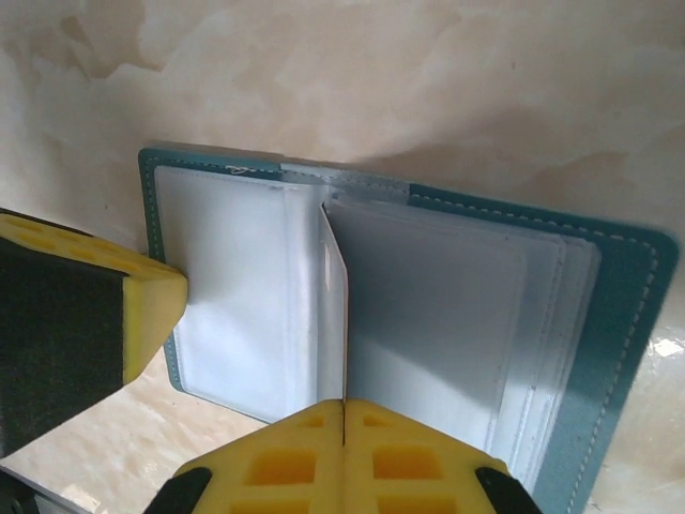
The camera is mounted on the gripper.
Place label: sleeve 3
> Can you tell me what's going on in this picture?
A teal card holder with clear plastic sleeves lies open on a beige, marble-look surface. Yellow gripper fingers are closed around a thin card standing upright near its middle. Another yellow and black piece reaches in from the left.
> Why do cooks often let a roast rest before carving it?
Resting helps the meat hold on to its juices, so less runs out when it's cut.
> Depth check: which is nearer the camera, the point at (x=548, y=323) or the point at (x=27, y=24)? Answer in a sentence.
I'd say the point at (x=548, y=323).
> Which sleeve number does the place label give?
Sleeve 3
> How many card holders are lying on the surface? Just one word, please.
One
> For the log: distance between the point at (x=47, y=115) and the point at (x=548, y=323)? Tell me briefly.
Close to 19.5 cm.
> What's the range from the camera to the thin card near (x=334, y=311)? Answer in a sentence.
The thin card near (x=334, y=311) sits about 13.7 cm away.
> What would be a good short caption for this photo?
Yellow gripper fingers pinch a thin card above an open teal card holder.
